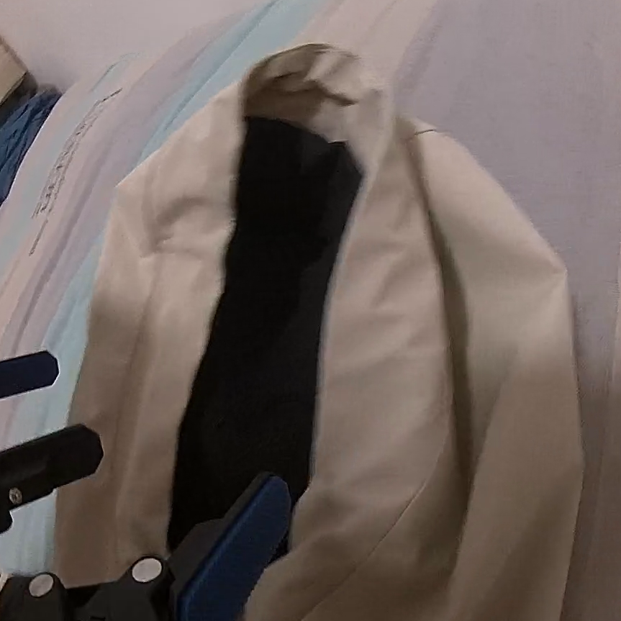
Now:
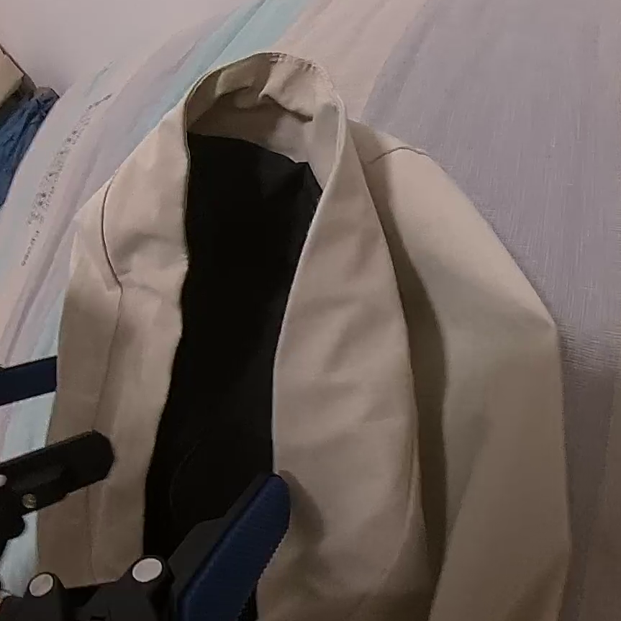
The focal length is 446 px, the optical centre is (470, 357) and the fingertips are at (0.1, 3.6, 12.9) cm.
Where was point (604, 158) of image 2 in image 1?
[601, 152]
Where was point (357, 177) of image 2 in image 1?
[398, 151]
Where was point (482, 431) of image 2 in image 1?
[503, 369]
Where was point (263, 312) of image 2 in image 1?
[299, 277]
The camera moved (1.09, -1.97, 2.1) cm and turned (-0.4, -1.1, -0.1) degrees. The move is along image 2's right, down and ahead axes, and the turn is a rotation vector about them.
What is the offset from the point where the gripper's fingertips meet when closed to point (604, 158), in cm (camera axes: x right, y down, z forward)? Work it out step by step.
Match in image 1: (601, 152)
Lens distortion: too large to triangulate
Estimated depth ≈ 18.5 cm
Right of the camera ≈ 6.2 cm
Down from the camera ≈ -9.2 cm
From the fingertips = (right, down, depth) - fingertips = (6.2, -9.2, 18.5) - (0.1, 3.6, 12.9) = (6.1, -12.8, 5.6) cm
Would closing now pinch that exact spot? no
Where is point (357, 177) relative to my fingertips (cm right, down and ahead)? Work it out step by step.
Match in image 1: (398, 151)
Lens distortion: large, but it mostly cancels out here
With the camera's turn undone = (398, 151) rotated by (0.4, 1.1, 0.1) degrees = (407, 148)
Disparity in x = 407 - 357 = 50 px
Pixels from centre = 407 - 470 = -63 px
Depth = (focal length × move right - pixels from centre × move ahead) / disparity = (446 × 1.09 - (-63) × 2.1) / 50 = (486.14 - (-132.3)) / 50 = 618.44 / 50 = 12.4 cm
Right of the camera ≈ -3.4 cm
Down from the camera ≈ -5.5 cm
From the fingertips = (right, down, depth) - fingertips = (-3.4, -5.5, 12.4) - (0.1, 3.6, 12.9) = (-3.5, -9.1, -0.5) cm
Would closing now pinch that exact spot? no
